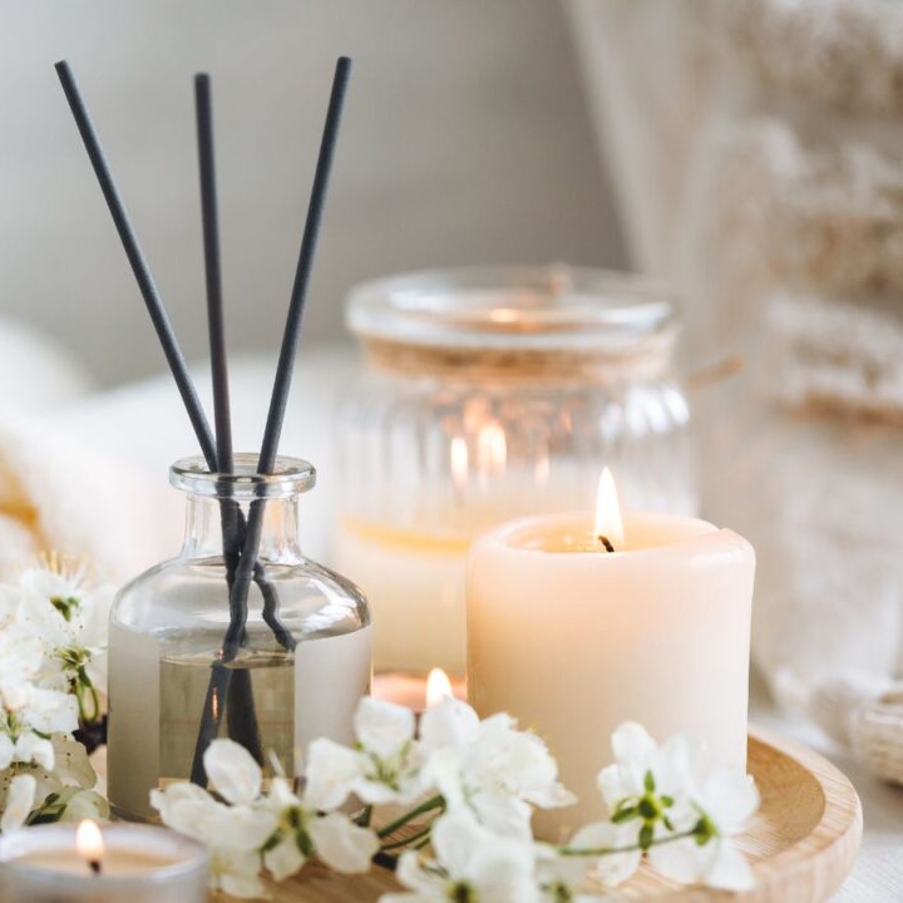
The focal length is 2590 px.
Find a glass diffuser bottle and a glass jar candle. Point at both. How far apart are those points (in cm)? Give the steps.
Glass diffuser bottle: pixel (227, 651), depth ≈ 58.7 cm
Glass jar candle: pixel (494, 428), depth ≈ 81.3 cm
Offset across the image ≈ 10.2 cm
Depth offset = 81.3 - 58.7 = 22.6 cm
Straight-line distance = √(offset across the image² + depth offset²) = √(10.2² + 22.6²) = 24.8 cm
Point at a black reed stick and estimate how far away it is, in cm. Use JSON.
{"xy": [284, 375], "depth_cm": 59.8}
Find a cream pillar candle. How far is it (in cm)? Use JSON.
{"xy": [611, 638], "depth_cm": 59.4}
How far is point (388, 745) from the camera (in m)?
0.56
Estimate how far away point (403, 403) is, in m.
0.83
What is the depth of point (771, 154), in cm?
86.8
